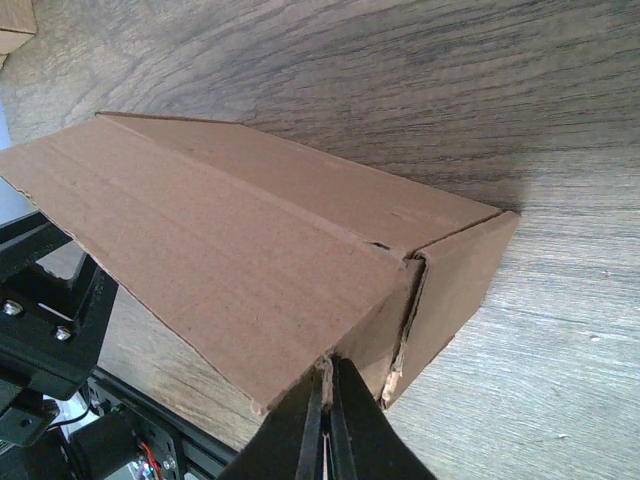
In the actual world, pixel (275, 29) is how far from pixel (436, 29)? Report lengths in centimetres. Leave out the unit. -> 9.8
If you measured straight from pixel (103, 426) to pixel (233, 409) with a ruler, what would you get? Report lengths in centimetres. Leave out the unit. -> 20.3
Is pixel (103, 426) further back in the scene than pixel (558, 138)? (Y/N) -> Y
What's the depth to pixel (54, 454)? Report lengths in centimetres. Leave out the unit. -> 39.2
Depth reading at pixel (275, 29)? Report lengths in centimetres. Leave out the unit. -> 22.3
Say whether pixel (436, 29) sits closer to the lens than pixel (15, 175) does. (Y/N) -> N
